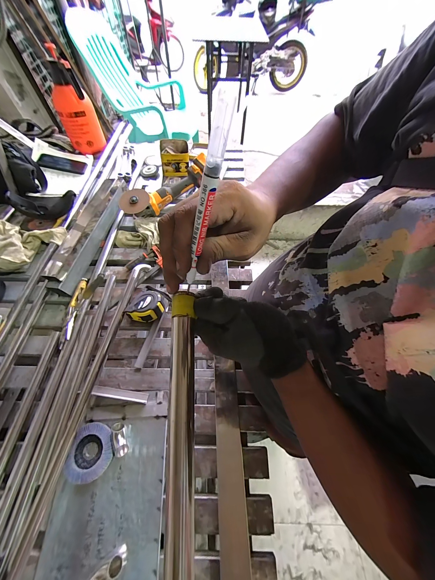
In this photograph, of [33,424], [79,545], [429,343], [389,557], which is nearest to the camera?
[429,343]

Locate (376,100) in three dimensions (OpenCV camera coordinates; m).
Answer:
(0.181, -0.217, 0.238)

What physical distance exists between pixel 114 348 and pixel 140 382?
111 mm

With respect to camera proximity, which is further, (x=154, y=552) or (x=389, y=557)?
(x=154, y=552)

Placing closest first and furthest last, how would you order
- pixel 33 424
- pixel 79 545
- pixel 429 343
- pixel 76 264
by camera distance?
1. pixel 429 343
2. pixel 79 545
3. pixel 33 424
4. pixel 76 264

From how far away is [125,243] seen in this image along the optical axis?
70.9 cm

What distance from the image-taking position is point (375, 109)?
0.774 feet

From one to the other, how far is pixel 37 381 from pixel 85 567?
33.8 centimetres

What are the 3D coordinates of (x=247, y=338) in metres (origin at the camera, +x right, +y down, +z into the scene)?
(0.032, 0.051, 0.221)

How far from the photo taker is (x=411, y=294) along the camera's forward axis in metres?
0.18

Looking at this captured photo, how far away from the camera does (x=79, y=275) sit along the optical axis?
61.3cm

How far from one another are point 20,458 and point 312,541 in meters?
1.29

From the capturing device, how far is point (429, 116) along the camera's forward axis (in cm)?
17.2

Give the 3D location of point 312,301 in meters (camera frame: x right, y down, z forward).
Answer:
(0.120, 0.014, 0.265)

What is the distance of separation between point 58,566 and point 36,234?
30.14 inches

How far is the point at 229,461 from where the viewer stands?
417 mm

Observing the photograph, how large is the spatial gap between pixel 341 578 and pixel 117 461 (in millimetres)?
1284

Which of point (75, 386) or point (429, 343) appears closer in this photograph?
point (429, 343)

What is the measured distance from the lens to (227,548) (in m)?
0.35

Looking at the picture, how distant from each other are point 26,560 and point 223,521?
322mm

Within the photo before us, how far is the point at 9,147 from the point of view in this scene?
2.165 feet

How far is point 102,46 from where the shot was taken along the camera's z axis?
5.796ft
